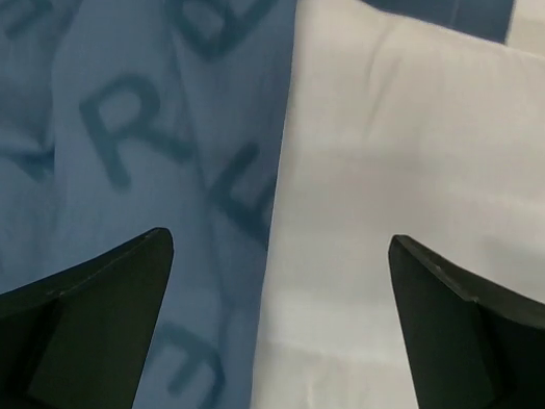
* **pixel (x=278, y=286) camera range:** 271mm
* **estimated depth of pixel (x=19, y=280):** 325mm
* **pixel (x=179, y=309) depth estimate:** 244mm
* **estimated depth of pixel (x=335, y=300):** 273mm
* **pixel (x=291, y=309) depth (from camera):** 274mm
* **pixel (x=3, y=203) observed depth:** 312mm
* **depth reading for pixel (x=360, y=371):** 277mm
